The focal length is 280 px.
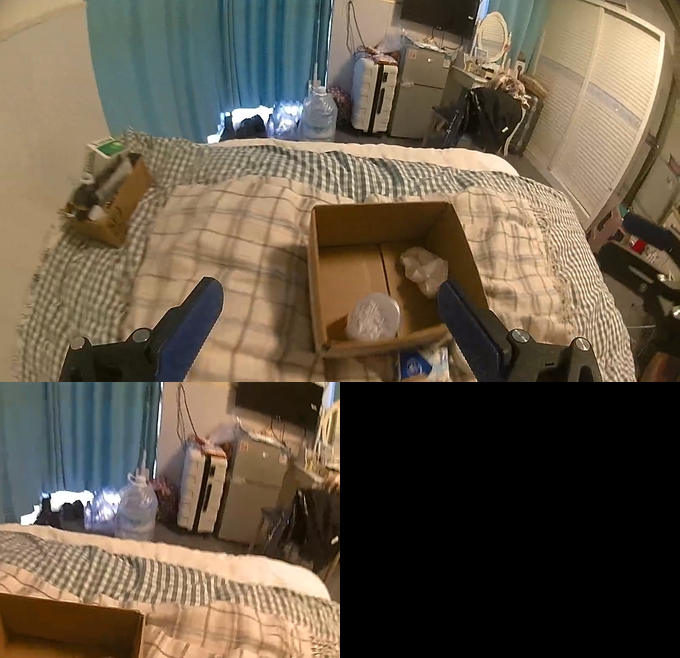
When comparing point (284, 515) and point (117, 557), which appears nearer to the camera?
point (117, 557)

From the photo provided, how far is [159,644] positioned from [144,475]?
62.43 inches

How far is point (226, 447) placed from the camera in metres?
2.02

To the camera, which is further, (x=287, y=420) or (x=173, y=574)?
(x=287, y=420)

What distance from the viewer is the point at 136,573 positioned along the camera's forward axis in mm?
604

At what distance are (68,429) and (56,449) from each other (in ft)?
0.68

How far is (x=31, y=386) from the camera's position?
1775 millimetres

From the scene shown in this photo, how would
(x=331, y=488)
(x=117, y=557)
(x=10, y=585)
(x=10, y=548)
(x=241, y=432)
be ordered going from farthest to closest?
1. (x=241, y=432)
2. (x=331, y=488)
3. (x=117, y=557)
4. (x=10, y=548)
5. (x=10, y=585)

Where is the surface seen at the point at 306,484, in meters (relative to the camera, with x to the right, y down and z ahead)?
(1.043, -0.312, 1.978)

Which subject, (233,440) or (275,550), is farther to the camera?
(233,440)

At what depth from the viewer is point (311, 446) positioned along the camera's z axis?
85.35 inches

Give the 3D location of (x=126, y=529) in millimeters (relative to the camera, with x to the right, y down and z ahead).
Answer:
(-281, 60, 1848)

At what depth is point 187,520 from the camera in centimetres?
209.6

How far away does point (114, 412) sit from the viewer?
2.17 meters

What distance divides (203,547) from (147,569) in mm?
1473

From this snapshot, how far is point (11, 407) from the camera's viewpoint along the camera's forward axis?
155.7 cm

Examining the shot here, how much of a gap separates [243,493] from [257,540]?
0.37m

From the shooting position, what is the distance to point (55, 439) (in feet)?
7.25

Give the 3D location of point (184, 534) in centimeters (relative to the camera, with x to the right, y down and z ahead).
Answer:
(10.9, 10.8, 214.5)

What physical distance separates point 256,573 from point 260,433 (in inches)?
66.98

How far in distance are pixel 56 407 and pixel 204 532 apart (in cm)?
155.6

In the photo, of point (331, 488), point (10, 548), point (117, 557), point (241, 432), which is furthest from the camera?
point (241, 432)

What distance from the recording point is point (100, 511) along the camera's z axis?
2.04 metres
